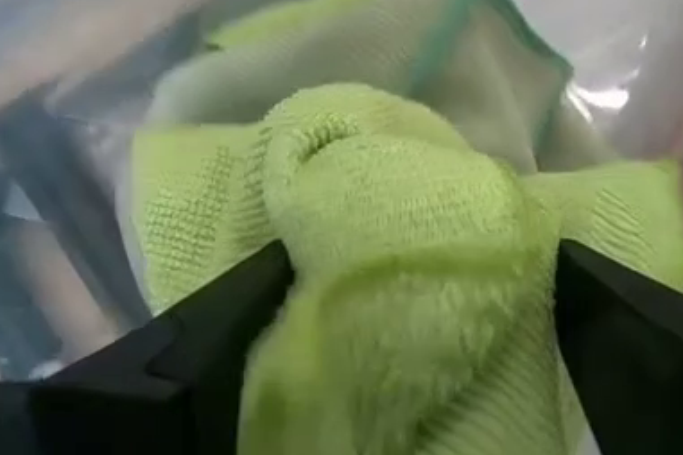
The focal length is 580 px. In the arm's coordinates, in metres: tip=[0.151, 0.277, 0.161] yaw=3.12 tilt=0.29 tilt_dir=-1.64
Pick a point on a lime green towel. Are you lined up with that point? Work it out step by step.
Lime green towel: at (409, 199)
Going straight down, the gripper lands at: (430, 270)
Gap right in the picture ~ -0.004 m
Gap up in the picture ~ 0.015 m
Picture right, in the arm's axes = (cos(yaw), sin(yaw)) = (cos(3.12), sin(3.12)) = (-1.000, 0.022)
Picture up, in the arm's axes = (-sin(yaw), cos(yaw)) = (-0.022, -1.000)
Move = gap right * picture right + gap up * picture up = -0.004 * (-1.000, 0.022) + 0.015 * (-0.022, -1.000) = (0.004, -0.015) m
Goal = tip + move = (0.151, 0.277) + (0.004, -0.015) = (0.155, 0.262) m
Length of the move = sqrt(0.004**2 + (-0.015)**2) = 0.016 m
Lined up (within 0.02 m)? 0.016 < 0.02, so yes
